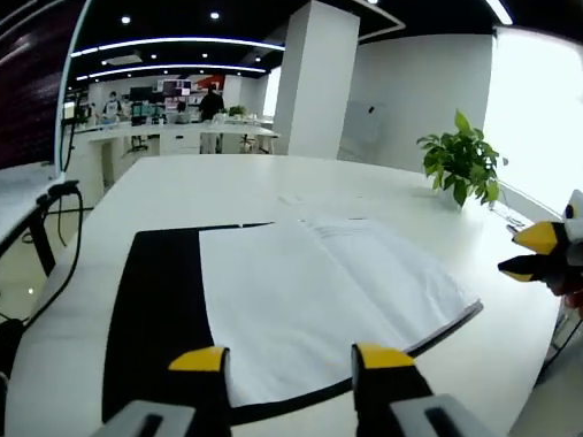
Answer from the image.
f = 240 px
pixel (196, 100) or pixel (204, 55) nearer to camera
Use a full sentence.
The nearer to the camera, of pixel (196, 100) and pixel (204, 55), is pixel (196, 100).
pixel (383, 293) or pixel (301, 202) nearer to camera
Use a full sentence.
The nearer to the camera, of pixel (383, 293) and pixel (301, 202), is pixel (383, 293).
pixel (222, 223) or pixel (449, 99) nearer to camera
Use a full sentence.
The nearer to the camera, of pixel (222, 223) and pixel (449, 99), is pixel (222, 223).
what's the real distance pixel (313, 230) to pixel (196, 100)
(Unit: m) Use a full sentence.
The direct distance between pixel (313, 230) and pixel (196, 100) works out to 4.961 m.
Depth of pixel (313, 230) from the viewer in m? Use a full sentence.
Pixel (313, 230) is at a depth of 0.415 m.
